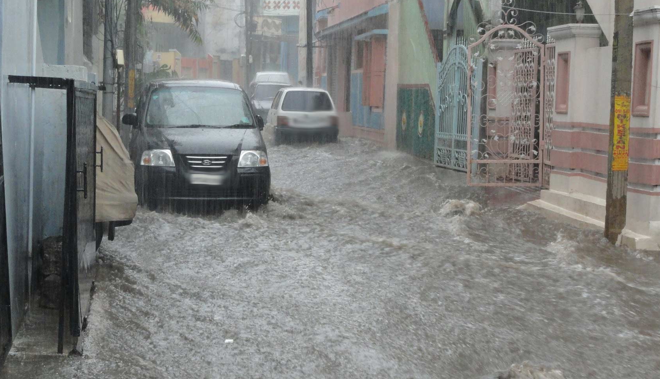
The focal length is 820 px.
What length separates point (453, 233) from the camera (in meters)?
9.77

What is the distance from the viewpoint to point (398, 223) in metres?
10.5

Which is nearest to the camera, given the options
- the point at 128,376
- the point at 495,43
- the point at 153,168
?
the point at 128,376

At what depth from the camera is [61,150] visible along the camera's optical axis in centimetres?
555

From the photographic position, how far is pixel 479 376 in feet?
16.4

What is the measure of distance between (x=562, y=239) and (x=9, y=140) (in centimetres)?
643

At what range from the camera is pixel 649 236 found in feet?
27.6

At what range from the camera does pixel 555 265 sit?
805 cm

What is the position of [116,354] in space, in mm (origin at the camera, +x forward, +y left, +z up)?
(5031, 1306, -1008)

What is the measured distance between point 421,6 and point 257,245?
1044cm

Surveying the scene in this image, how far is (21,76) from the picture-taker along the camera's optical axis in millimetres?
4414

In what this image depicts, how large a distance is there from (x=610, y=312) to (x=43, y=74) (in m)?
4.83

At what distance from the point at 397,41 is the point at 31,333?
16041 mm

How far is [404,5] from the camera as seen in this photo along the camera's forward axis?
19.4 m

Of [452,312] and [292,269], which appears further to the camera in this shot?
[292,269]

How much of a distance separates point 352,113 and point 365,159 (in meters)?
7.07

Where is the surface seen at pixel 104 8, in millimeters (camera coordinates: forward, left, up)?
(14698, 4017, 3219)

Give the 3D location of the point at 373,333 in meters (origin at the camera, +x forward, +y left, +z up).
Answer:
(5.76, -0.30, -1.01)

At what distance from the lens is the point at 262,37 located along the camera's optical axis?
55.3 metres

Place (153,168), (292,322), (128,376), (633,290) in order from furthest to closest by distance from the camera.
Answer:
(153,168)
(633,290)
(292,322)
(128,376)

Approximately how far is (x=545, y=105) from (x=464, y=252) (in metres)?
4.11

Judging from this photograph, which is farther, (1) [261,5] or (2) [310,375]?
(1) [261,5]
